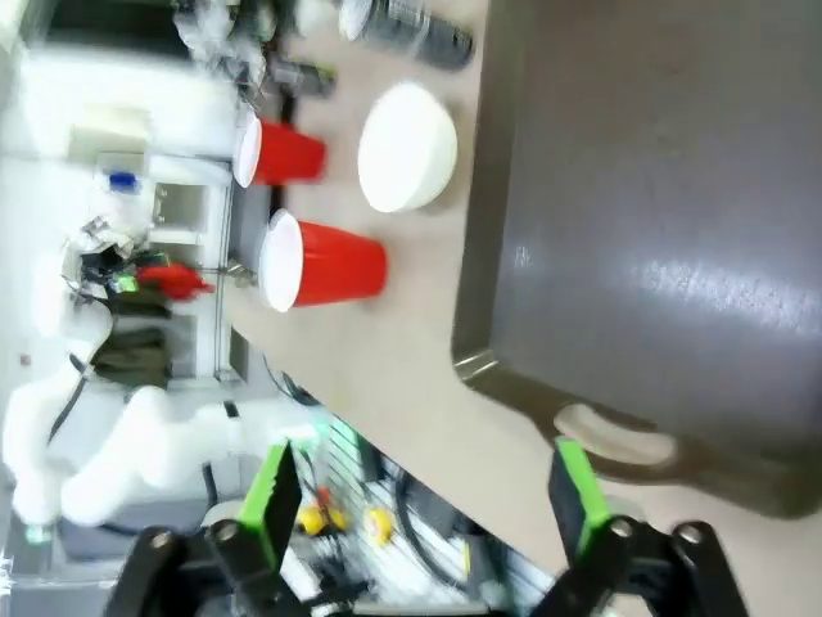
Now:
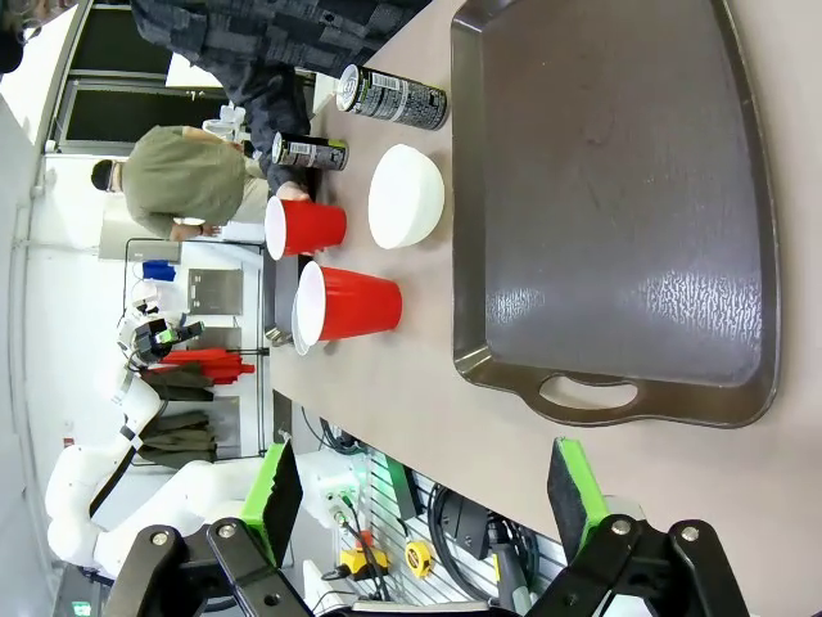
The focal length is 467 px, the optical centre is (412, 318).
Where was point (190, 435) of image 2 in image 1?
[146, 353]
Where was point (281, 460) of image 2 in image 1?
on the gripper
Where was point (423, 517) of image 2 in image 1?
[384, 483]
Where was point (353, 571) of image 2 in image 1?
[312, 532]
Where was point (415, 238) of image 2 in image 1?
[416, 203]
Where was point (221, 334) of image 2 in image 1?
[183, 251]
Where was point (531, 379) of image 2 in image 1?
[545, 402]
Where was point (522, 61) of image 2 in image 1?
[580, 15]
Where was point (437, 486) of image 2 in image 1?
hidden
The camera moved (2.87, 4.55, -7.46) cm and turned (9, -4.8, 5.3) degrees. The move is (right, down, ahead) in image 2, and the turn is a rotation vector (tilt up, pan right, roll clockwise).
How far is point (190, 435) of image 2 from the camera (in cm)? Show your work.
Match in image 1: (146, 353)
Lens distortion: too large to triangulate
Depth ≈ 400.1 cm
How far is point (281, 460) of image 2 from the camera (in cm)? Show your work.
Match in image 1: it moves with the camera, so can't triangulate
Depth ≈ 12.3 cm
